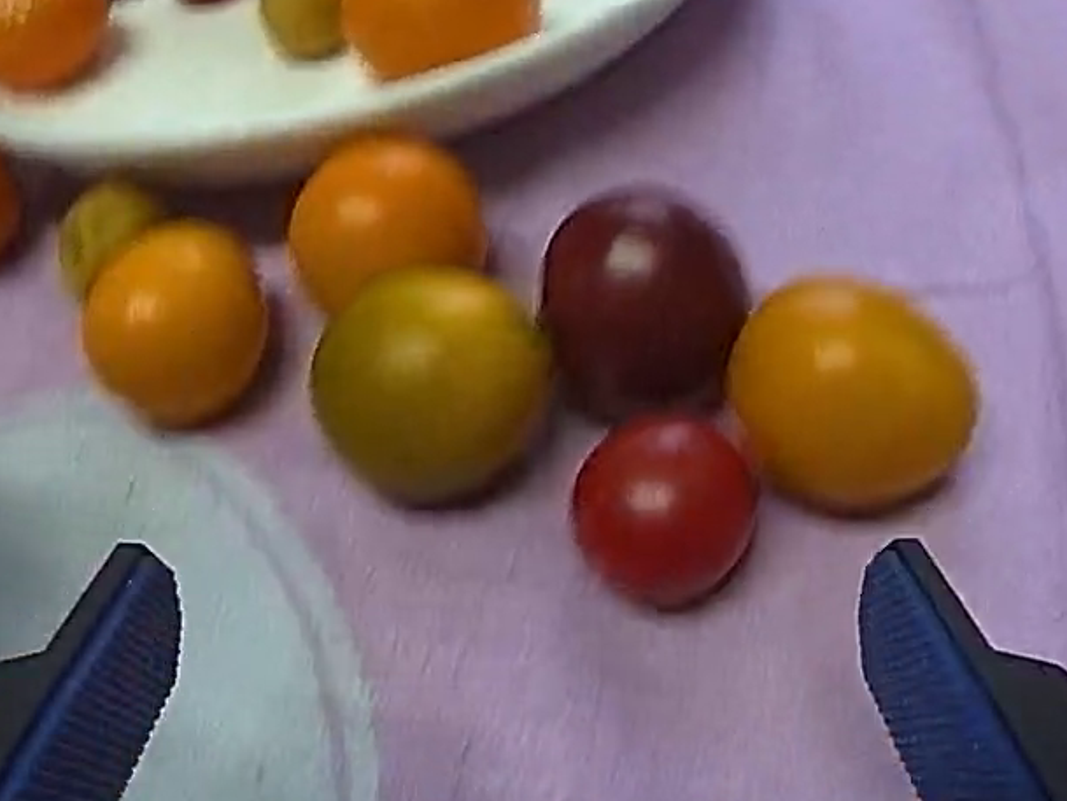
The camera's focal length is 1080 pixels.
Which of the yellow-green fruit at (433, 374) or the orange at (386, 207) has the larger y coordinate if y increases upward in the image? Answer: the orange
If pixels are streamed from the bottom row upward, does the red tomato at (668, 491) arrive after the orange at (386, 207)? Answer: no
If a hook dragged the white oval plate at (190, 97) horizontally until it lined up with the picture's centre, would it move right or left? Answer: right
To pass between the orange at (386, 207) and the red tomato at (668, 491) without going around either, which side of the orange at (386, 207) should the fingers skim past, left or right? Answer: right
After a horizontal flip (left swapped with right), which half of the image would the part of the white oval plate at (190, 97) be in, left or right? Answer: right
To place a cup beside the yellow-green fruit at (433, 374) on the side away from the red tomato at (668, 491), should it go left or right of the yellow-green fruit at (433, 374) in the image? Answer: left
